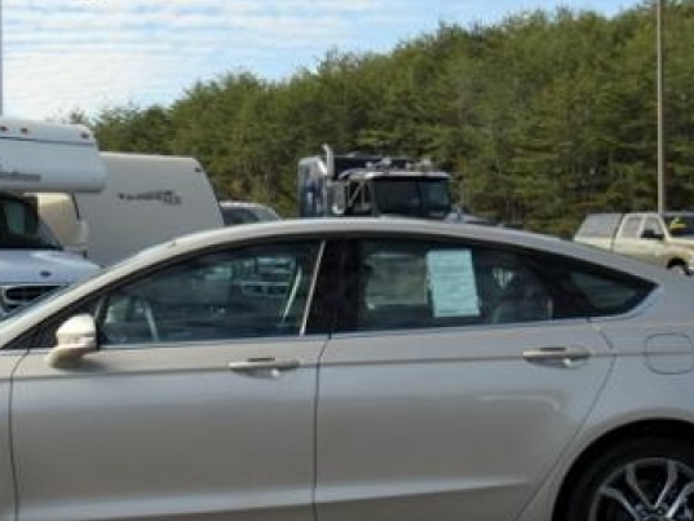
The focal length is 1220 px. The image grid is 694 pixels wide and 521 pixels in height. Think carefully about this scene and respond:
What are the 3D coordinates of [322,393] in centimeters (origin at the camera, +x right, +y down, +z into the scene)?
(-10, 52, 479)

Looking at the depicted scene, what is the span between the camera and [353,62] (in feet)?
203

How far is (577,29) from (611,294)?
155 ft

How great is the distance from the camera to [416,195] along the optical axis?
2530cm

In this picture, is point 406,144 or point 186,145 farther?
point 186,145

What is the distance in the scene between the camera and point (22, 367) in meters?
4.75

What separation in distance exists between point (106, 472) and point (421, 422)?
124 centimetres

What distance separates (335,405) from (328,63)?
58.3 meters

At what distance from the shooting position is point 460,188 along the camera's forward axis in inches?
1976

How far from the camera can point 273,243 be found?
200 inches

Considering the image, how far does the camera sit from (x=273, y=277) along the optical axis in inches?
199

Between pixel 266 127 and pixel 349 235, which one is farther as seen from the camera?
pixel 266 127

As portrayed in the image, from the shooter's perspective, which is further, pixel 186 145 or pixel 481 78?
pixel 186 145

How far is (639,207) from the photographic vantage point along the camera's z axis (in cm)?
4396

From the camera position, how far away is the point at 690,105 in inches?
1668

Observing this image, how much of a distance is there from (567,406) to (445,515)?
2.12ft

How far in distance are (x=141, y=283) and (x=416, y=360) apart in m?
1.16

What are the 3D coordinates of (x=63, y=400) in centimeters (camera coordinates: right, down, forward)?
(-110, 54, 471)

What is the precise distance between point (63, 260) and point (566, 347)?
7.96 meters

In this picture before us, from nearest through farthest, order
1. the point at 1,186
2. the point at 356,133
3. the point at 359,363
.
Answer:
the point at 359,363 < the point at 1,186 < the point at 356,133

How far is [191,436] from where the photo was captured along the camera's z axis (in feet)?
15.5

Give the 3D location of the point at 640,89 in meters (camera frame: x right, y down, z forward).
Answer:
(10.29, -6.01, 43.39)

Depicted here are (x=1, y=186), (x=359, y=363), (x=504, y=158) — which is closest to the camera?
(x=359, y=363)
